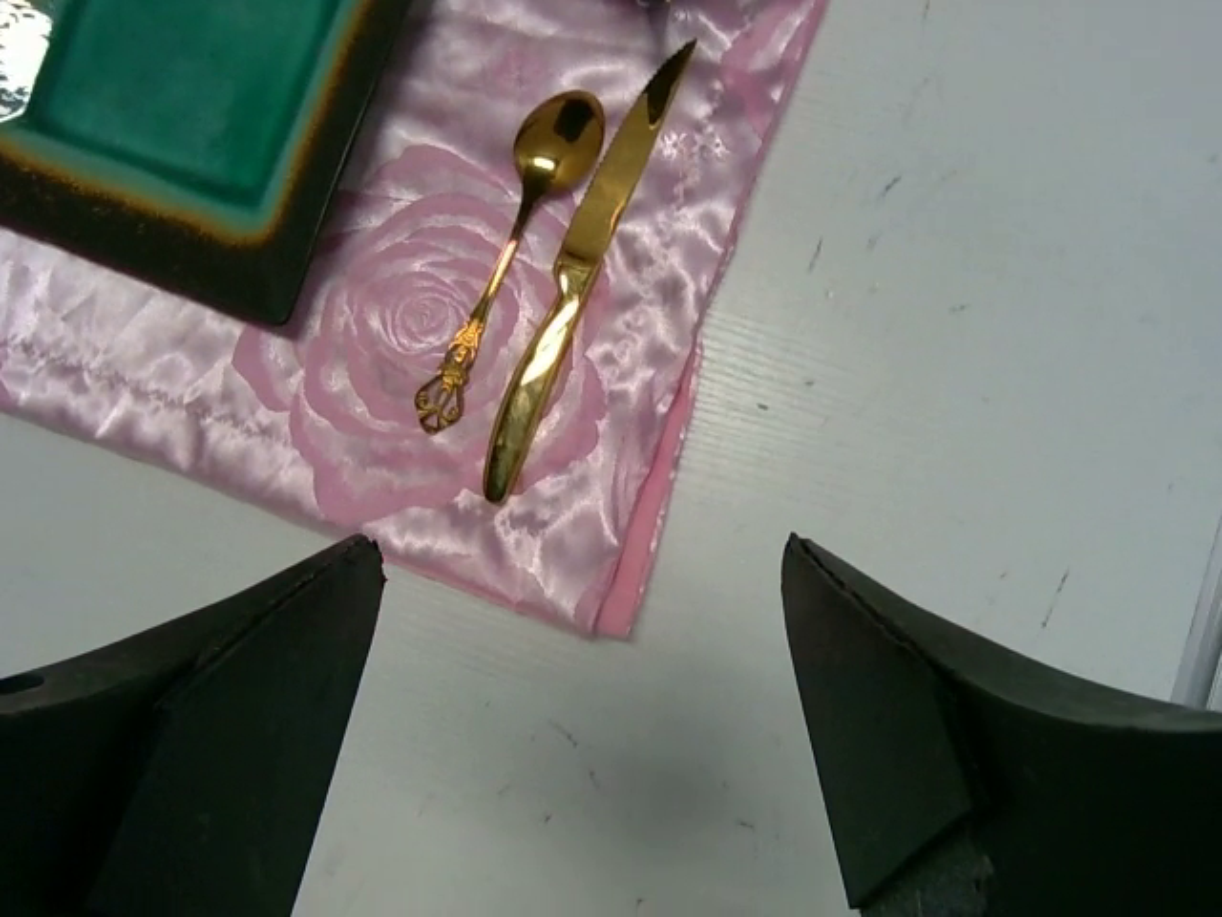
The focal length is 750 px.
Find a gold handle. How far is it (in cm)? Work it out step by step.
Pixel: (524, 405)
Opposite edges: (487, 497), (578, 264)
Apparent span = √((578 - 487)² + (497 - 264)²) = 250 px
Physical span ≈ 10.6 cm
Depth = focal length × physical span / apparent span = 750 × 10.6 / 250 = 31.8 cm
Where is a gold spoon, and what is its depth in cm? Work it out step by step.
Pixel: (558, 144)
Opposite edges: (420, 420), (584, 92)
Apparent span = √((584 - 420)² + (420 - 92)²) = 367 px
Physical span ≈ 15.9 cm
Depth = focal length × physical span / apparent span = 750 × 15.9 / 367 = 32.5 cm
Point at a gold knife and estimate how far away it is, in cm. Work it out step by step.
Pixel: (579, 262)
Opposite edges: (485, 492), (662, 63)
Apparent span = √((662 - 485)² + (492 - 63)²) = 464 px
Physical span ≈ 19.9 cm
Depth = focal length × physical span / apparent span = 750 × 19.9 / 464 = 32.2 cm
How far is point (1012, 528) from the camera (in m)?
0.31
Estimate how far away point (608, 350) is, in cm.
31.5
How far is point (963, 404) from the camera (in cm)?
31.0
